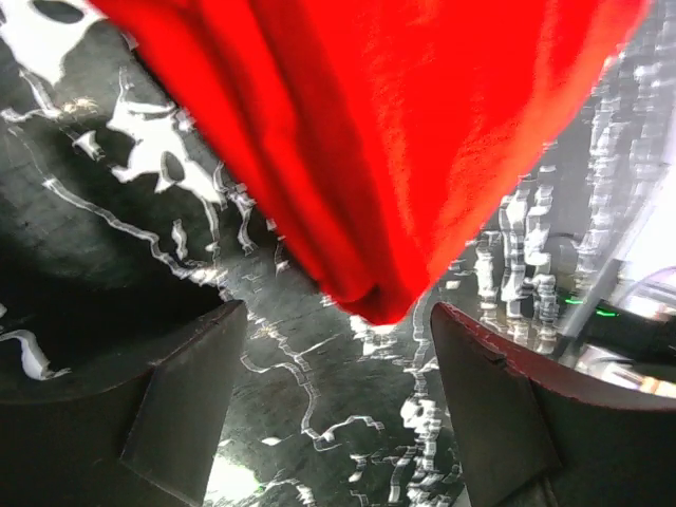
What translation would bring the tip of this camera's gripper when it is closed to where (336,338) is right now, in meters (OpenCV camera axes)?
(0.000, 0.020, 0.051)

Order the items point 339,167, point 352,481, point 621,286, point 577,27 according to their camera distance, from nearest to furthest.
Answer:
point 339,167 → point 577,27 → point 352,481 → point 621,286

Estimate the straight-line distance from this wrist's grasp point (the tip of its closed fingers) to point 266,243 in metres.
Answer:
0.04

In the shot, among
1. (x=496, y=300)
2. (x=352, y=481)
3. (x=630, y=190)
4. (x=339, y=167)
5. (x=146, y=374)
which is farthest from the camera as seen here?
(x=630, y=190)

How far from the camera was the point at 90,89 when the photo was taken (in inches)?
3.91

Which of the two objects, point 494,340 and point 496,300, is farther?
point 496,300

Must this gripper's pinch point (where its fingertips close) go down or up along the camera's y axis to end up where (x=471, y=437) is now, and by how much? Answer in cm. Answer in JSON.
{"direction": "down", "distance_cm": 2.7}

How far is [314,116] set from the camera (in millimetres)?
122

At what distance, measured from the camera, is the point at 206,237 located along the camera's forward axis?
13.4 cm

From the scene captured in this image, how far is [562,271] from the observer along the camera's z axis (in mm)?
434

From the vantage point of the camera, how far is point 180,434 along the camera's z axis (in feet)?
0.32

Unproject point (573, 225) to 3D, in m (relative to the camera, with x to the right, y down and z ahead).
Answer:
(0.232, -0.032, 0.405)

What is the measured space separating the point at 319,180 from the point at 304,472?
165mm

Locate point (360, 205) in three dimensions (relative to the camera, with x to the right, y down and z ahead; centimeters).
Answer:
(0.7, -1.7, 13.6)

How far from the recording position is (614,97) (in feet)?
1.20

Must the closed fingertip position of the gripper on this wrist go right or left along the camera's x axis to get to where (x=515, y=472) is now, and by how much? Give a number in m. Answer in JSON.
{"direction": "right", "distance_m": 0.036}

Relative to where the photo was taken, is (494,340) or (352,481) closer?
(494,340)

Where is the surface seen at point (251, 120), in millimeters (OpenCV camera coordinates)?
(-26, -40, 120)

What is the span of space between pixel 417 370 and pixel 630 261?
57.9cm

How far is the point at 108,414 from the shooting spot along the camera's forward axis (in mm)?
67

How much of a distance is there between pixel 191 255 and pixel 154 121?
0.04 meters

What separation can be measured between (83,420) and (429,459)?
1.103 ft

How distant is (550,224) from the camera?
358 millimetres

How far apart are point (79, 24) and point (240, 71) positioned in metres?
0.04

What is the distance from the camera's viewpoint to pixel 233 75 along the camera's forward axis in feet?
0.37

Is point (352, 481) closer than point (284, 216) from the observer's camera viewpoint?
No
